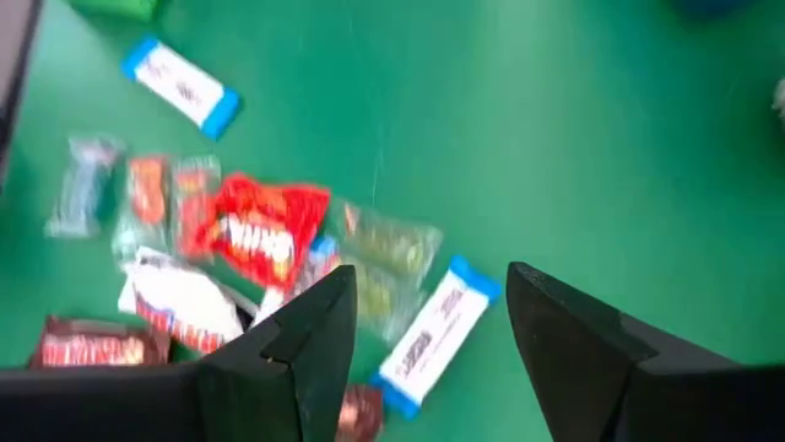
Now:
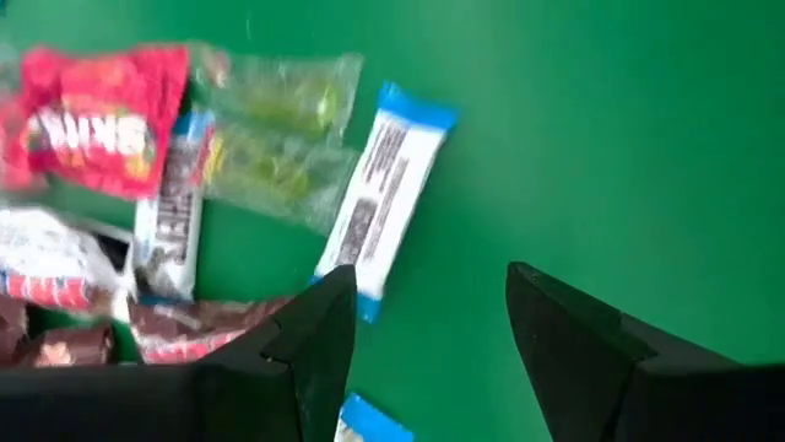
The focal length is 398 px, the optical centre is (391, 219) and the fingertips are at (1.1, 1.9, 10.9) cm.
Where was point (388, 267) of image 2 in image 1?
[432, 383]
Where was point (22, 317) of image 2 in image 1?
[167, 347]
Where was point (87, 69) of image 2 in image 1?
[266, 194]
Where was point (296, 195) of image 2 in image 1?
[380, 314]
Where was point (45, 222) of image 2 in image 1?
[207, 288]
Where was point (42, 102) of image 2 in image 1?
[231, 209]
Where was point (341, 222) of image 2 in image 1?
[405, 342]
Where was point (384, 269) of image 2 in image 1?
[429, 383]
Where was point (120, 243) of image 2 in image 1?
[248, 316]
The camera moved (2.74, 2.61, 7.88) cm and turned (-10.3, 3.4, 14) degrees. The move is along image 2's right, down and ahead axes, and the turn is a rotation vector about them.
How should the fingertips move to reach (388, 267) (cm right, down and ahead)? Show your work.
In image 1: (432, 383)
Lens distortion: small
Corrected for the turn = (432, 383) rotated by (10.3, -3.4, -14) degrees = (435, 293)
Disparity in x = 435 - 388 = 47 px
Pixels from centre = 435 - 391 = 44 px
Depth = (focal length * move right - pixels from centre * move ahead) / disparity = (398 * 2.74 - 44 * 7.88) / 47 = (1090.52 - 346.72) / 47 = 743.8 / 47 = 15.8 cm
Right of the camera = (x - centre x) * depth / focal length = (388 - 391) * 15.8 / 398 = -0.1 cm
Down from the camera = (y - centre y) * depth / focal length = (267 - 219) * 15.8 / 398 = 1.9 cm
From the fingertips = (right, down, depth) - fingertips = (-0.1, 1.9, 15.8) - (1.1, 1.9, 10.9) = (-1.2, 0.0, 4.9) cm
Between the fingers? no
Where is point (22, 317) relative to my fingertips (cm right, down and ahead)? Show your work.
In image 1: (167, 347)
Lens distortion: small
Corrected for the turn = (167, 347) rotated by (10.3, -3.4, -14) degrees = (177, 326)
Disparity in x = 177 - 22 = 155 px
Pixels from centre = 177 - 391 = -214 px
Depth = (focal length * move right - pixels from centre * move ahead) / disparity = (398 * 2.74 - (-214) * 7.88) / 155 = (1090.52 - (-1686.32)) / 155 = 2776.84 / 155 = 17.9 cm
Right of the camera: about -16.8 cm
Down from the camera: about 4.5 cm
From the fingertips = (right, down, depth) - fingertips = (-16.8, 4.5, 17.9) - (1.1, 1.9, 10.9) = (-17.9, 2.6, 7.0) cm
Between the fingers? no
